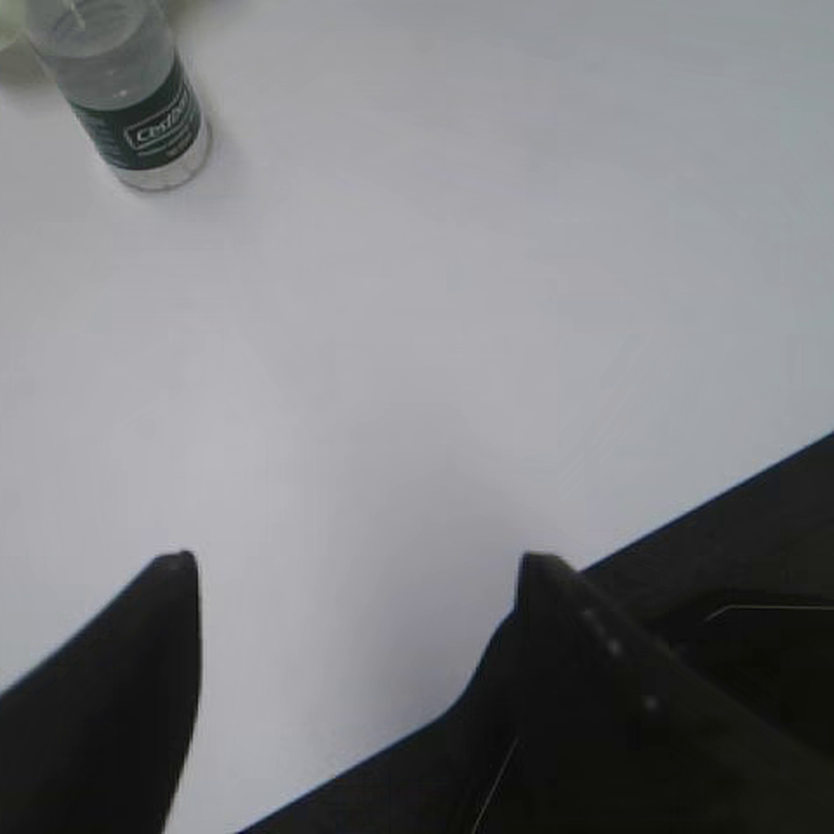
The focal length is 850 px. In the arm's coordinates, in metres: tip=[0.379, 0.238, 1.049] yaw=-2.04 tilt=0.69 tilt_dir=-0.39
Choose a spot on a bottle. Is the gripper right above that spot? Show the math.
Bottle: pixel (110, 52)
Going straight down, the gripper lands at: (380, 657)
Offset right in the image: about -0.114 m
Offset up in the image: about 0.247 m
Image right, in the arm's axes = (cos(yaw), sin(yaw)) = (cos(-2.04), sin(-2.04)) = (-0.452, -0.892)
Image up, in the arm's axes = (-sin(yaw), cos(yaw)) = (0.892, -0.452)
Move = offset right * image right + offset up * image up = -0.114 * (-0.452, -0.892) + 0.247 * (0.892, -0.452) = (0.272, -0.010) m
New position = tip + move = (0.379, 0.238) + (0.272, -0.010) = (0.651, 0.228) m
Distance to move = sqrt(0.272^2 + (-0.010)^2) = 0.272 m
Lined up (within 0.02 m)? 0.272 >= 0.02, so no
